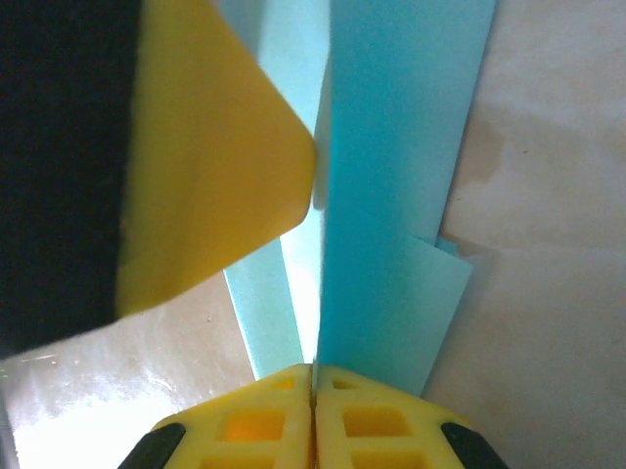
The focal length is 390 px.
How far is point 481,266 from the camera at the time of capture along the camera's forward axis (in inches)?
2.99

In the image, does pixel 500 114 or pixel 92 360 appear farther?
pixel 92 360

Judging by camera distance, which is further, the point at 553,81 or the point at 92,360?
the point at 92,360

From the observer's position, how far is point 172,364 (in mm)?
143

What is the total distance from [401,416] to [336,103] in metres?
0.068

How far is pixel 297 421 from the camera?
0.065 m

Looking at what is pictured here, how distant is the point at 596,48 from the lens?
0.216ft

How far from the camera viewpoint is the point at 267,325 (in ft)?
0.371

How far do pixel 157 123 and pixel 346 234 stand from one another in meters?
0.058

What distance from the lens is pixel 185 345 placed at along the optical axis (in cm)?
13.9

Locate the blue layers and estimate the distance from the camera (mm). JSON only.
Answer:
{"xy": [391, 195], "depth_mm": 84}

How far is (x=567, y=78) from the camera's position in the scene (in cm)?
6.8

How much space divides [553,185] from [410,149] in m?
0.028

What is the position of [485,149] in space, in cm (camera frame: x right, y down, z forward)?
(3.4, -1.8, 7.7)

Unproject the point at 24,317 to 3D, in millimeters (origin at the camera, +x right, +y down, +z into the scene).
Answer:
(-27, 7, 35)

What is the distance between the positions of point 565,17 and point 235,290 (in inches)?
4.14

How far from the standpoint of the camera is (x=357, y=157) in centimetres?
8.8
